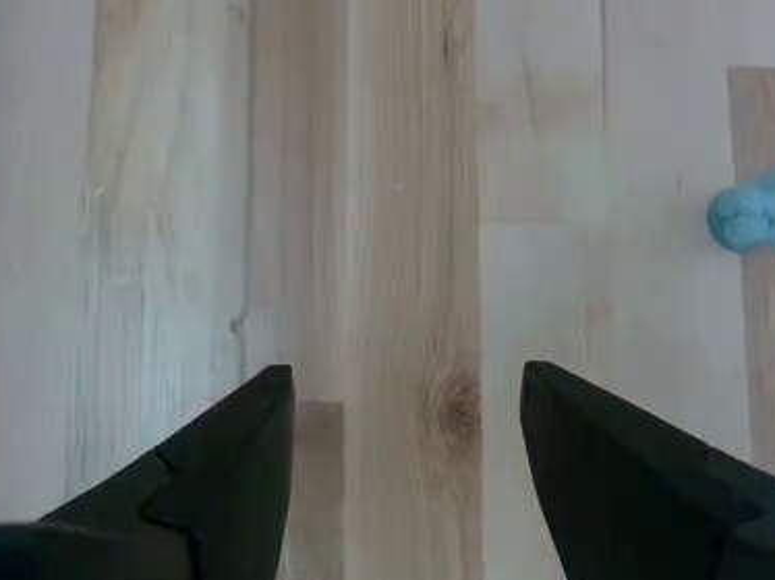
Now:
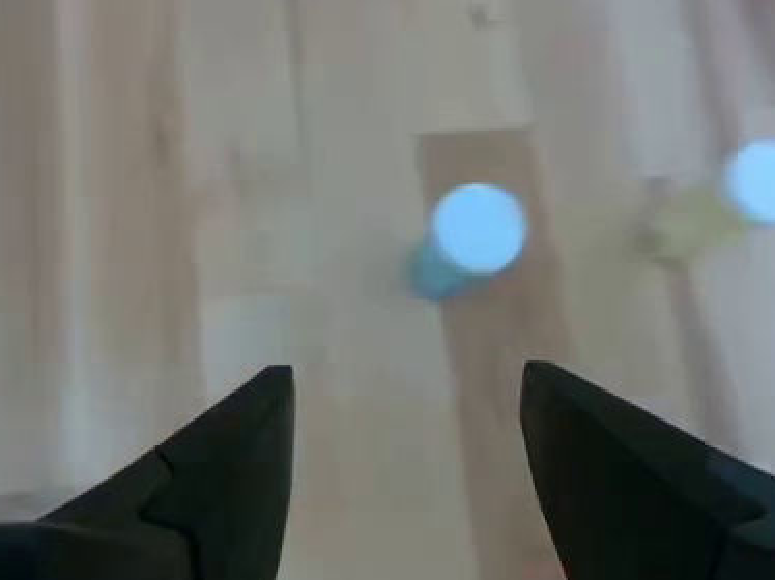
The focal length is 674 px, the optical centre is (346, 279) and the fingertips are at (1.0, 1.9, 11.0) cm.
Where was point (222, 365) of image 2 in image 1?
[499, 295]
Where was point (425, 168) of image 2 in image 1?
[735, 105]
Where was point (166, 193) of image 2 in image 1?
[450, 105]
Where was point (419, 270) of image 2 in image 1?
[720, 219]
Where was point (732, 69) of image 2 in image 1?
out of view
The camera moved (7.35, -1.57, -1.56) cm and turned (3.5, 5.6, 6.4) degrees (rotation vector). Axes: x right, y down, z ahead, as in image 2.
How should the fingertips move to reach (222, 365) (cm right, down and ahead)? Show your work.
Same point in image 1: (499, 295)
Lens distortion: small
With the camera's turn undone = (499, 295) rotated by (-3.5, -5.6, -6.4) degrees = (435, 322)
Parallax in x = 435 - 222 = 213 px
Pixels from centre = 435 - 346 = 89 px
Depth = (focal length · move right - pixels from centre · move ahead) / parallax = (674 · 7.35 - 89 · (-1.56)) / 213 = (4953.9 - (-138.84)) / 213 = 5092.74 / 213 = 23.9 cm
Right of the camera = (x - centre x) · depth / focal length = (222 - 346) · 23.9 / 674 = -4.4 cm
Down from the camera = (y - centre y) · depth / focal length = (365 - 279) · 23.9 / 674 = 3.0 cm
Offset = (right, down, depth) - fingertips = (-4.4, 3.0, 23.9) - (1.0, 1.9, 11.0) = (-5.4, 1.1, 12.9) cm
If I closed now, would that point be between the fingertips? no
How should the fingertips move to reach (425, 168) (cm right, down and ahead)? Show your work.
Same point in image 1: (735, 105)
Lens distortion: small
With the camera's turn undone = (735, 105) rotated by (-3.5, -5.6, -6.4) degrees = (629, 119)
Parallax in x = 629 - 425 = 204 px
Pixels from centre = 629 - 346 = 283 px
Depth = (focal length · move right - pixels from centre · move ahead) / parallax = (674 · 7.35 - 283 · (-1.56)) / 204 = (4953.9 - (-441.48)) / 204 = 5395.38 / 204 = 26.4 cm
Right of the camera = (x - centre x) · depth / focal length = (425 - 346) · 26.4 / 674 = 3.1 cm
Down from the camera = (y - centre y) · depth / focal length = (168 - 279) · 26.4 / 674 = -4.3 cm
Offset = (right, down, depth) - fingertips = (3.1, -4.3, 26.4) - (1.0, 1.9, 11.0) = (2.1, -6.2, 15.4) cm
If I closed now, would that point be between the fingertips? no
